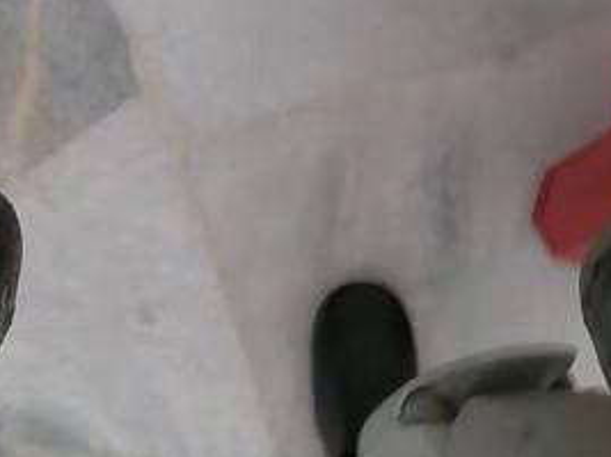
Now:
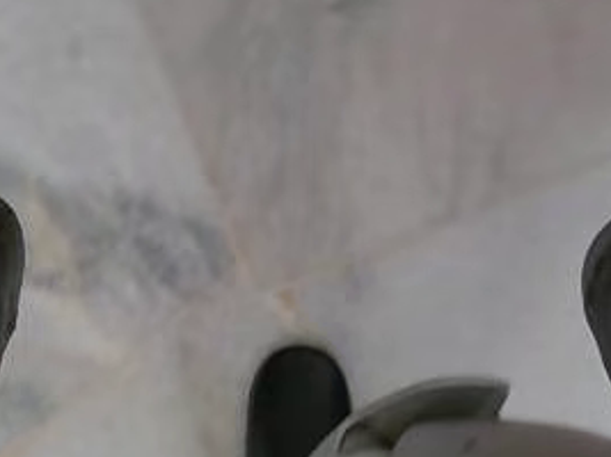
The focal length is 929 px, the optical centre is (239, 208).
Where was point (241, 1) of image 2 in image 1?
[325, 270]
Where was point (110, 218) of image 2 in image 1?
out of view
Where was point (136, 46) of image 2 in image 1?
[212, 313]
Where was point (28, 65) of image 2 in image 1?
[99, 325]
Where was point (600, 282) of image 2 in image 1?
on the gripper
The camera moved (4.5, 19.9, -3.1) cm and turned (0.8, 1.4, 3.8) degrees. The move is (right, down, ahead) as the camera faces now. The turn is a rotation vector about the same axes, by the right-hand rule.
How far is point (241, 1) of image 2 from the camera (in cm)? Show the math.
Match in image 1: (325, 270)
Lens distortion: small
Without the rotation = (325, 270) rotated by (-0.8, -1.4, -3.8) degrees = (307, 278)
Parallax in y = 278 - 1 = 277 px
Pixels from centre = 278 - 208 = 70 px
Depth = (focal length * move down - pixels from centre * move ahead) / parallax = (929 * 19.9 - 70 * (-3.1)) / 277 = (18487.1 - (-217)) / 277 = 18704.1 / 277 = 67.5 cm
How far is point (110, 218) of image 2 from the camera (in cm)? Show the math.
Match in image 1: out of view, so can't triangulate
Depth ≈ 65.0 cm
